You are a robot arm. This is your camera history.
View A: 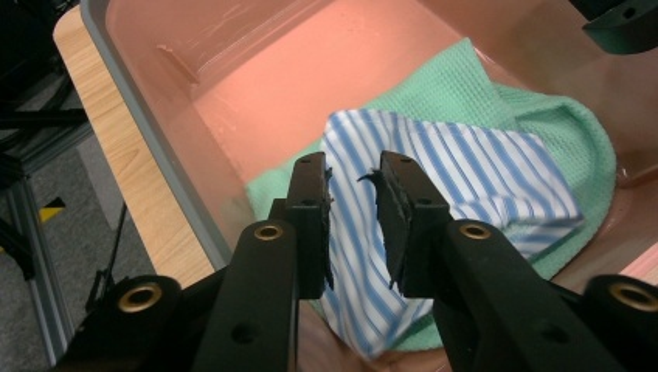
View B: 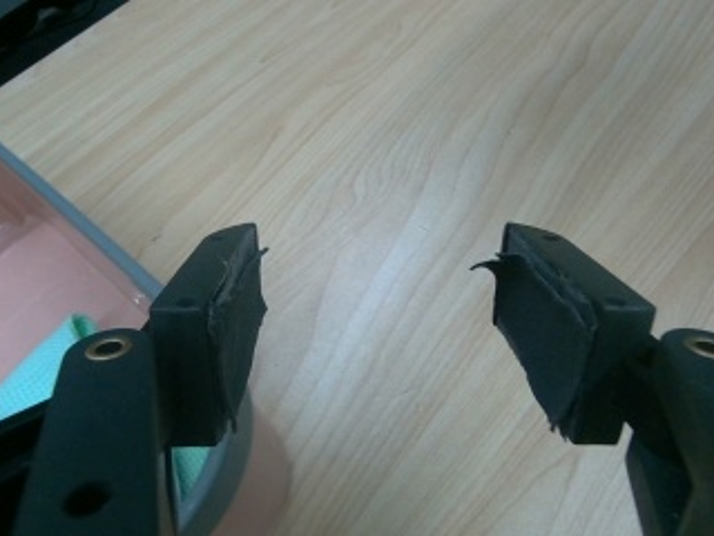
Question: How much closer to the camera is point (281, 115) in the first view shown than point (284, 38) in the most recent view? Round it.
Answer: 13cm

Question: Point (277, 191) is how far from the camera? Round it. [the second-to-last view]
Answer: Roughly 17cm

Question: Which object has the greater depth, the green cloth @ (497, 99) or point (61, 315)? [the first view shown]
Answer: Point (61, 315)

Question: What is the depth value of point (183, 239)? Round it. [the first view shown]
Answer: Roughly 21cm

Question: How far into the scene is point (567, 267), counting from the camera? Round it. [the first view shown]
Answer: Roughly 16cm

